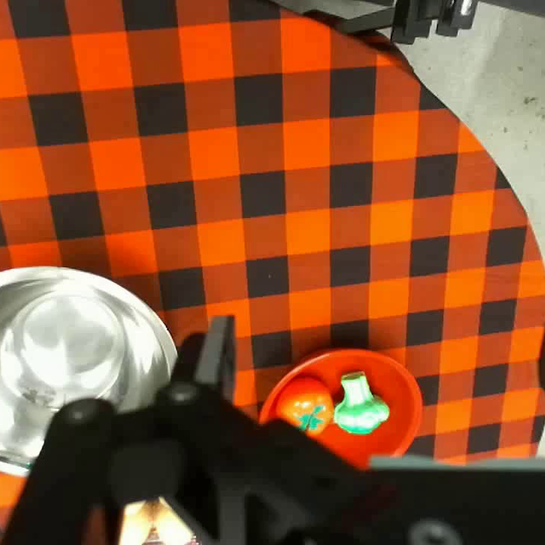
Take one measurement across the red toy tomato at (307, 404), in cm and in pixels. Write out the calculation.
True span ≈ 5.8 cm
Opposite edges: (284, 389), (331, 419)
Apparent span = sqrt((331 - 284)^2 + (419 - 389)^2) = 56 px
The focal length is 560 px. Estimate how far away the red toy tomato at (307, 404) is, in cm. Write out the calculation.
Distance = focal length * true span / apparent span = 560 * 5.8 / 56 = 58.0 cm
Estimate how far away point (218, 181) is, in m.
0.488
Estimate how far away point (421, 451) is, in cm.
63.9
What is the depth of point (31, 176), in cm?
46.1
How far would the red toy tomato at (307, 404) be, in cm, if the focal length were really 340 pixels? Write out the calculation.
Distance = focal length * true span / apparent span = 340 * 5.8 / 56 = 35.2 cm
